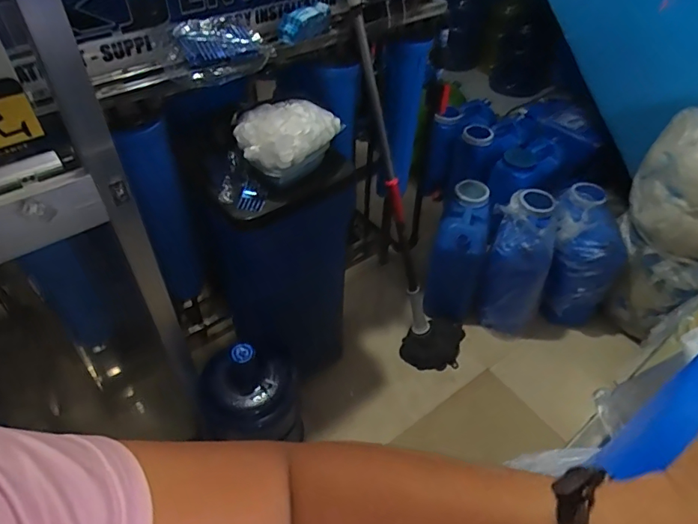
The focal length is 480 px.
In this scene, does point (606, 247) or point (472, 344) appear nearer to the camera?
point (606, 247)

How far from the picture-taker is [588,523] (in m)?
0.204

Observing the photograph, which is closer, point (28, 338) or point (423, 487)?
point (423, 487)

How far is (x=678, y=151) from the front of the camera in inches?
52.98

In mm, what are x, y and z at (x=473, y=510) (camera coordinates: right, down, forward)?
(63, 125, 243)

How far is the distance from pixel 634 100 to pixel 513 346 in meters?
1.047

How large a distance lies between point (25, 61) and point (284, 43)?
45.4 centimetres

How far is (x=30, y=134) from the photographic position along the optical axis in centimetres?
65.6

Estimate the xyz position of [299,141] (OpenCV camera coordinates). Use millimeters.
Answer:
(-99, -238, 961)

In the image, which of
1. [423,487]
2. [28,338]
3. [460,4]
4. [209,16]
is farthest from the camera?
[460,4]

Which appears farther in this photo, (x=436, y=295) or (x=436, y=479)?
(x=436, y=295)

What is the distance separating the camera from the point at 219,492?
26.8 cm

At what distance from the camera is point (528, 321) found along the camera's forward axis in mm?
1638

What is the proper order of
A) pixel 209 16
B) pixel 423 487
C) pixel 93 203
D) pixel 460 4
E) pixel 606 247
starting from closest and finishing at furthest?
pixel 423 487 < pixel 93 203 < pixel 209 16 < pixel 606 247 < pixel 460 4

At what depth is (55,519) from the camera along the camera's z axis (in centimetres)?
20.2

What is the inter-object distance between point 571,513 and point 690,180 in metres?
1.426

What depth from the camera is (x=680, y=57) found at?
1.665 meters

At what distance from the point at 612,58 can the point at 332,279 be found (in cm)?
132.8

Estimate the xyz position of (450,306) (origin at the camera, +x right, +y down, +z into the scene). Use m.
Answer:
(0.340, 0.149, 1.623)

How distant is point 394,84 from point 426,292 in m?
0.692

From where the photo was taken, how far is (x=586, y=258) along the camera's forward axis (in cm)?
150.8

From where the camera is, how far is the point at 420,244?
1.840 metres

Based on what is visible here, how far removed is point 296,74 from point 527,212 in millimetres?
930
